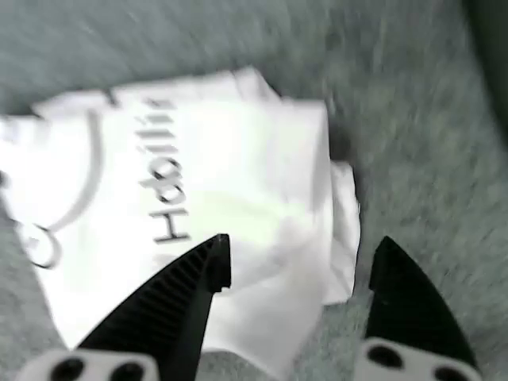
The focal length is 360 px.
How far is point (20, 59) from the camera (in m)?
0.168
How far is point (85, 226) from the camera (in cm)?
19.7
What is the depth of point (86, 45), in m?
0.167
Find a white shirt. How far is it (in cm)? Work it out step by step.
Position in the image: (198, 174)
Edge pixels: (27, 255), (359, 211)
Apparent span = √((359 − 27)² + (255 − 211)²) = 335 px
Physical span ≈ 18.6 cm
Depth = focal length × physical span ÷ apparent span = 360 × 18.6 ÷ 335 = 20.0 cm
